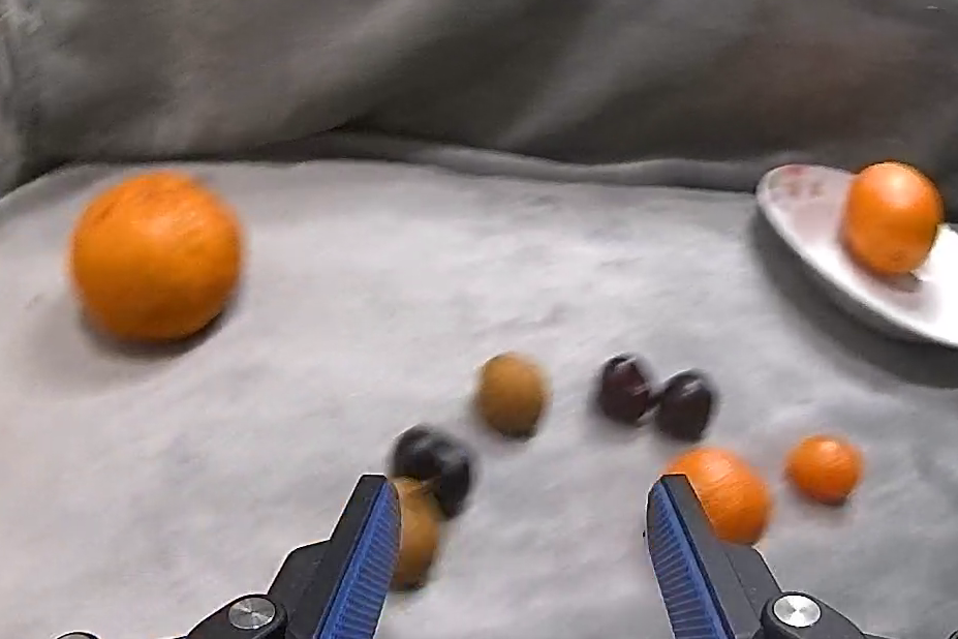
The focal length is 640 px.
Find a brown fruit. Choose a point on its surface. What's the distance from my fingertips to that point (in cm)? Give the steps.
Where the fingertips would meet: at (523, 492), depth ≈ 13.1 cm
Brown fruit: at (511, 397), depth ≈ 21.3 cm
Forward = object depth − fingertip depth = 21.3 − 13.1 = 8.2 cm
Right of the fingertips ≈ -0.4 cm
Down from the fingertips ≈ -1.1 cm
Total distance = √(forward² + right² + down²) = √(8.2² + (-0.4)² + (-1.1)²) = 8.3 cm
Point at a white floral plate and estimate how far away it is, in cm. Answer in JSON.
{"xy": [952, 304], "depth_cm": 33.1}
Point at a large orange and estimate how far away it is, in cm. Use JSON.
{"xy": [160, 243], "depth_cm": 19.8}
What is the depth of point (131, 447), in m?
0.18
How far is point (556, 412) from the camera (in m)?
0.23
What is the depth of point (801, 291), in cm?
32.4
